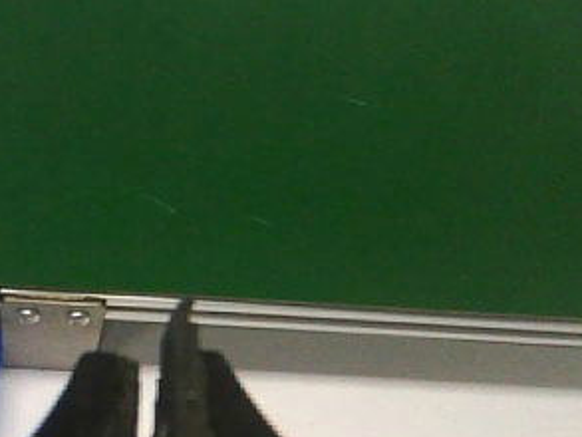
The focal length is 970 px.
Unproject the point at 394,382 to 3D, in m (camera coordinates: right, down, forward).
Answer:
(0.039, 0.062, 0.384)

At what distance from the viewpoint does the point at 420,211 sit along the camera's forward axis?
0.344 metres

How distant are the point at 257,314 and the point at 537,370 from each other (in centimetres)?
13.1

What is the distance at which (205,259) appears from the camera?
1.034ft

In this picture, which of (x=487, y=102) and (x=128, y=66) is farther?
(x=487, y=102)

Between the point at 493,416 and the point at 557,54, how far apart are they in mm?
140

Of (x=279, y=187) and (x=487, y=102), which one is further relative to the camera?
(x=487, y=102)

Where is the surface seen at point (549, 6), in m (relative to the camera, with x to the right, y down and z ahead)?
(0.100, -0.083, 0.400)

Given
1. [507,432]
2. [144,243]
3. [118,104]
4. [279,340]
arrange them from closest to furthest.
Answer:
1. [144,243]
2. [118,104]
3. [279,340]
4. [507,432]

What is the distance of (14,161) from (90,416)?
232 millimetres

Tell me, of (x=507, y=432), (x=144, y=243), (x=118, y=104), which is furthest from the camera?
(x=507, y=432)

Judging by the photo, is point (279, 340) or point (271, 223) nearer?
point (271, 223)

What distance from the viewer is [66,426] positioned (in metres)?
0.092

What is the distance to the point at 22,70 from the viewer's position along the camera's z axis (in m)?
0.329

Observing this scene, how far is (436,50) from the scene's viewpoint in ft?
1.235

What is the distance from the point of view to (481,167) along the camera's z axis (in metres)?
0.358

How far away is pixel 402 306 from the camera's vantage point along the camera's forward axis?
12.84 inches

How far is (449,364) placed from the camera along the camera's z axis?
383 mm

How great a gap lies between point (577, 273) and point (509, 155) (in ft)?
0.155

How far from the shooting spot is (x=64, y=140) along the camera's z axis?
321 millimetres

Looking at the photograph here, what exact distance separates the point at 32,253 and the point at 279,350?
0.106 meters

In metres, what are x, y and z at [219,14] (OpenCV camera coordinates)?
(-0.026, -0.076, 0.359)
